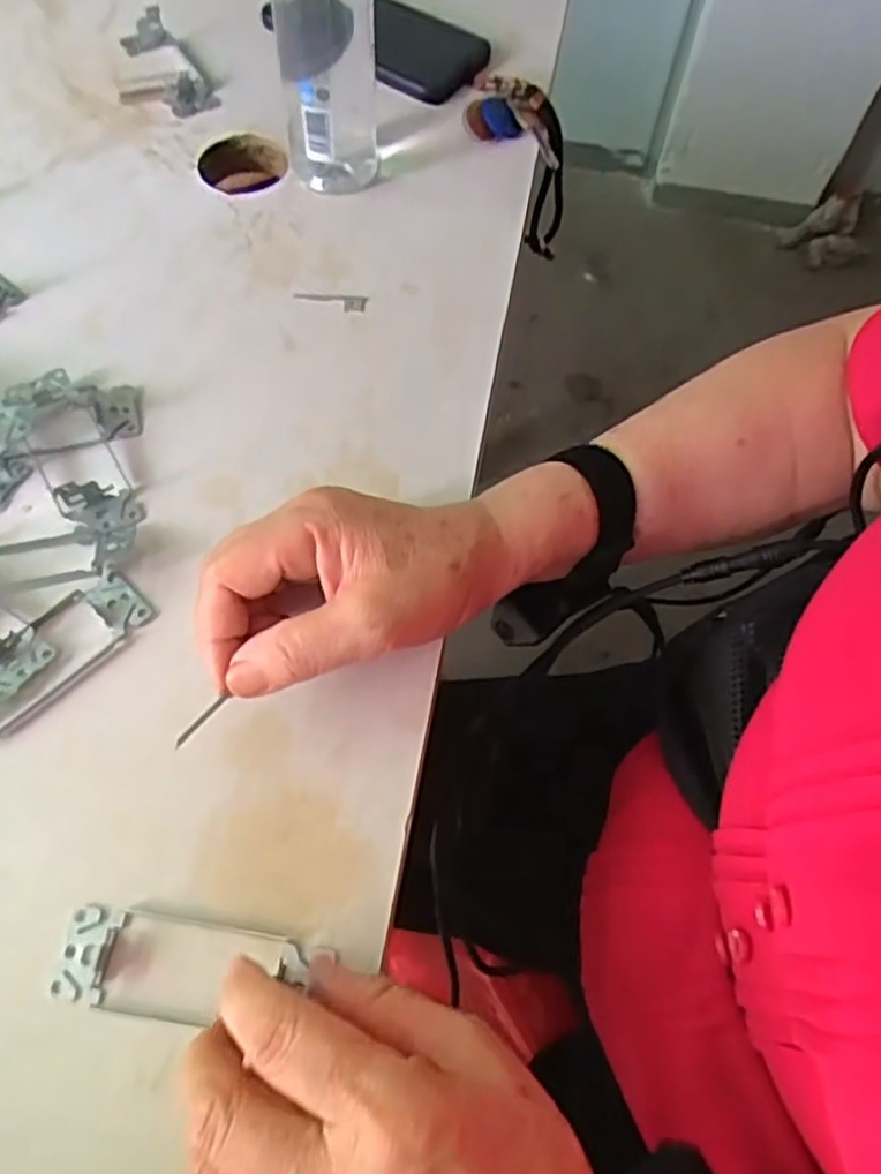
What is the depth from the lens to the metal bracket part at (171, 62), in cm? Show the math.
Edges: (147, 7), (216, 106)
Physical span across the line of sight: about 8.5 cm
Span in the image = sqrt((216 - 147)^2 + (106 - 7)^2) = 121 px
Focal length: about 780 px
Distance = focal length * physical span / span in the image = 780 * 8.5 / 121 = 54.8 cm
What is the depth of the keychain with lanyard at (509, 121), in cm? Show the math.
Edges: (478, 75), (556, 234)
Physical span across the line of sight: about 13.0 cm
Span in the image = sqrt((556 - 478)^2 + (234 - 75)^2) = 177 px
Distance = focal length * physical span / span in the image = 780 * 13.0 / 177 = 57.3 cm
